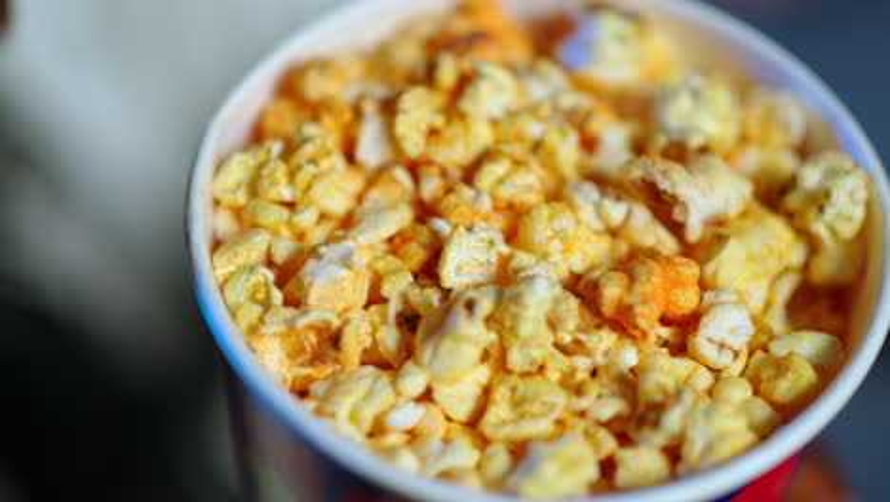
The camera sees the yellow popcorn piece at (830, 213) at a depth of 33.2 centimeters.
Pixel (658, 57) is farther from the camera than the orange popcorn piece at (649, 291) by 8.0 centimeters.
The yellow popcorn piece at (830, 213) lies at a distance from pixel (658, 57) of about 7.9 centimeters.
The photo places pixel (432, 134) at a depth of 35.1 centimeters.
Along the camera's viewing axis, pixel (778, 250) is 33.3 centimeters out.
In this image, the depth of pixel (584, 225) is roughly 33.2 centimeters.
